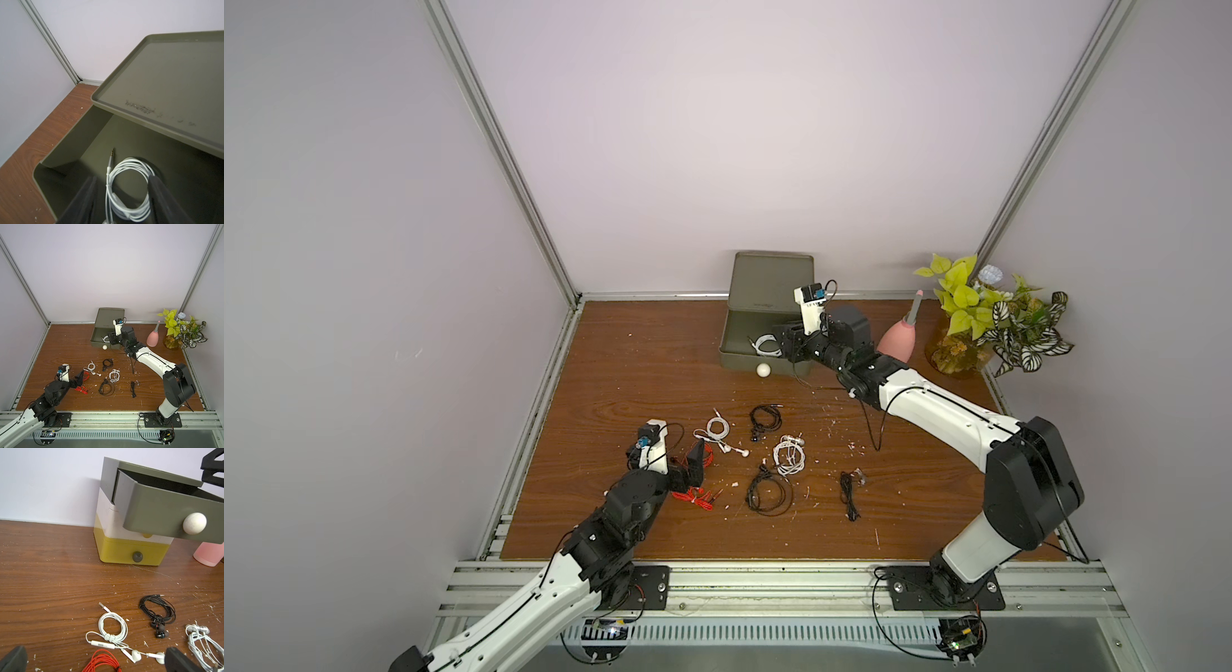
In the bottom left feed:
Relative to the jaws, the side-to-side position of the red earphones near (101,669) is 0.3 cm right.
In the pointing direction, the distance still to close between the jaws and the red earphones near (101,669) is 5.1 cm.
